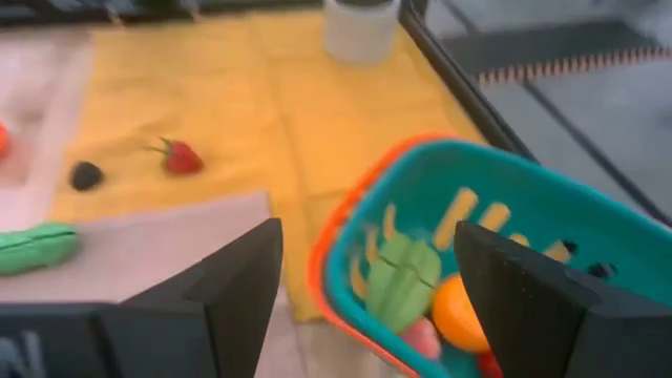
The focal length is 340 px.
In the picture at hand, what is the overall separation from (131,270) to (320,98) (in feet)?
0.894

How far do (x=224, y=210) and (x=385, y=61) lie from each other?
0.307 metres

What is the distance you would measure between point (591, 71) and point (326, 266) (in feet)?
8.252

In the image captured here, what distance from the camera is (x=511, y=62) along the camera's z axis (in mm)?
2044

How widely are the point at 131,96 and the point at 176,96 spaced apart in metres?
0.052

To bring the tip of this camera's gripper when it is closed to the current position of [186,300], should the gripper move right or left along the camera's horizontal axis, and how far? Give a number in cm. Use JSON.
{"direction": "left", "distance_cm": 3.7}

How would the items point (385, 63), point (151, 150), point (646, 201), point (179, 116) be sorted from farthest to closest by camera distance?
point (646, 201) → point (385, 63) → point (179, 116) → point (151, 150)

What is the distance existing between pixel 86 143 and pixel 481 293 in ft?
1.331

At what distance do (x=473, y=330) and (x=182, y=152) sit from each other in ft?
0.942

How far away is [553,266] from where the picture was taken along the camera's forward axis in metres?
0.074

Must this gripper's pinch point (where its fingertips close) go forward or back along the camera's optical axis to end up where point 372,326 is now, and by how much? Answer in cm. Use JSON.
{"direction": "forward", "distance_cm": 6.0}

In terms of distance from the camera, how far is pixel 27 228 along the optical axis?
26.7 cm

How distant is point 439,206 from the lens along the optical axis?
0.284 meters

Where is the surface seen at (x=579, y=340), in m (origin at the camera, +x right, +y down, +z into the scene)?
(0.042, 0.026, 0.058)

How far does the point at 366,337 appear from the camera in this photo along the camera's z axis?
0.568ft

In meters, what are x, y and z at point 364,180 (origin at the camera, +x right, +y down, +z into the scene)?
(0.023, -0.005, 0.248)

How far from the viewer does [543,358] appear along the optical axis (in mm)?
68

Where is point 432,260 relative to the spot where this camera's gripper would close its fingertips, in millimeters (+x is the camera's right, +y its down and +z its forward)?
(65, 37, 151)

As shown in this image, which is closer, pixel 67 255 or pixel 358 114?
pixel 67 255

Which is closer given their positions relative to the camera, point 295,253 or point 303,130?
point 295,253

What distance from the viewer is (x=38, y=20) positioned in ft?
1.570

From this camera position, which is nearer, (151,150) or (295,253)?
(295,253)

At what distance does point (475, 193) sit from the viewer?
269 mm

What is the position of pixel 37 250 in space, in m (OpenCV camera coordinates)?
(-0.225, 0.048, 0.258)

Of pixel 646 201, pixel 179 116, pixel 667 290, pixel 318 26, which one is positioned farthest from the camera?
pixel 646 201

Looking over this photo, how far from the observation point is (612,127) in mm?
1738

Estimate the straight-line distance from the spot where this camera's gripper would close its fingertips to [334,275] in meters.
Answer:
0.083
